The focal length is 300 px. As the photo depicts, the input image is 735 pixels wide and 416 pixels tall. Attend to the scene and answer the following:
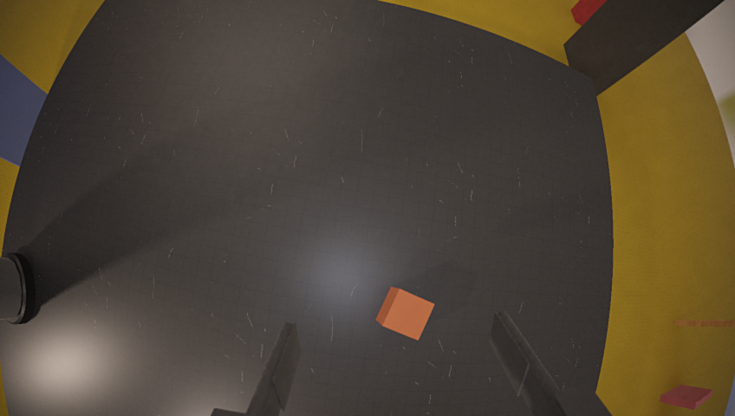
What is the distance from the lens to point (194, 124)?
26.6cm

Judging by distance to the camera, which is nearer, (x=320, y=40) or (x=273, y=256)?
(x=273, y=256)

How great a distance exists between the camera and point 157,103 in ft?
0.867

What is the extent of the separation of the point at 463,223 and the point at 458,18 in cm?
139.3

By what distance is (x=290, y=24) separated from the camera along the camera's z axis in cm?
30.5

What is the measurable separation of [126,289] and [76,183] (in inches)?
5.66

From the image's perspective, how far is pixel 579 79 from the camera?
0.358 m

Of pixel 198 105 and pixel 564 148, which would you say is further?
pixel 564 148

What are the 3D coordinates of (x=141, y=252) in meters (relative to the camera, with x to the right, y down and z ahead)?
(-0.215, 0.043, 0.233)

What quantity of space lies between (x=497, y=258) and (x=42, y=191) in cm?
53.7

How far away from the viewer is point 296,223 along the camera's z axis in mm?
261

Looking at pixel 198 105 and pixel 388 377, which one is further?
pixel 198 105

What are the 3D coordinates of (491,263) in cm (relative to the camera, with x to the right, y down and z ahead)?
(12.1, 5.4, 27.7)

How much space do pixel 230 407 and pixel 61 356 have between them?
225 millimetres

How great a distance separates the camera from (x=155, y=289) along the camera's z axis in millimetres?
229

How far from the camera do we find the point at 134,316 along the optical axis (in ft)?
0.719

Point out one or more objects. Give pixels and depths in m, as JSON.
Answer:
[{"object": "block", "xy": [405, 313], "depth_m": 0.226}]

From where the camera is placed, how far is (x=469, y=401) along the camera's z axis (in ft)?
0.806
